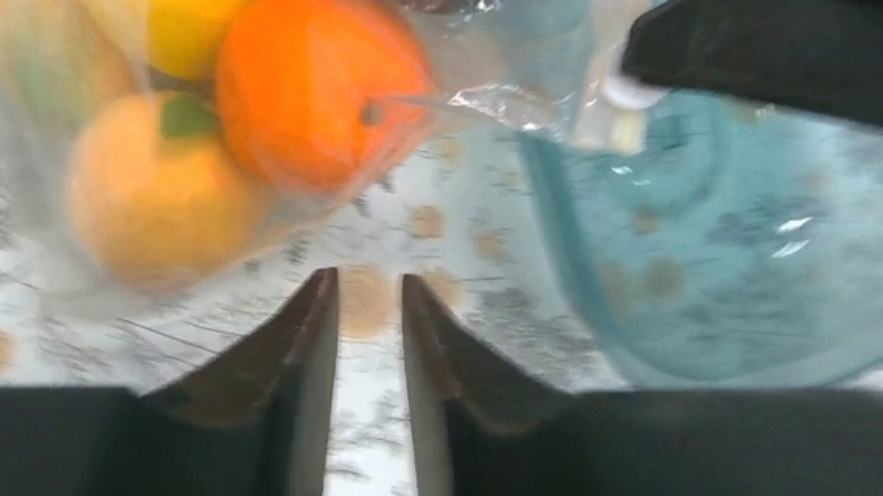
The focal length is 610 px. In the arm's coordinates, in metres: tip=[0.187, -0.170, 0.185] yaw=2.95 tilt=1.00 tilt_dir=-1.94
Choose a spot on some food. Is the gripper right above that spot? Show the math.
Food: at (314, 59)
Going straight down, the gripper lands at: (282, 280)
Offset right in the picture ≈ -0.009 m (measured in the arm's xy plane; from this camera angle, the point appears right of the landing spot)
Offset up in the picture ≈ 0.068 m
Picture right, in the arm's axes = (cos(yaw), sin(yaw)) = (cos(2.95), sin(2.95)) = (-0.982, 0.190)
Picture up, in the arm's axes = (-sin(yaw), cos(yaw)) = (-0.190, -0.982)
Move = offset right × picture right + offset up × picture up = -0.009 × (-0.982, 0.190) + 0.068 × (-0.190, -0.982) = (-0.004, -0.068) m
Target = tip + move = (0.187, -0.170) + (-0.004, -0.068) = (0.183, -0.238) m
Distance to move = √((-0.004)² + (-0.068)²) = 0.068 m
Lined up (within 0.02 m)? 0.068 ≥ 0.02, so no
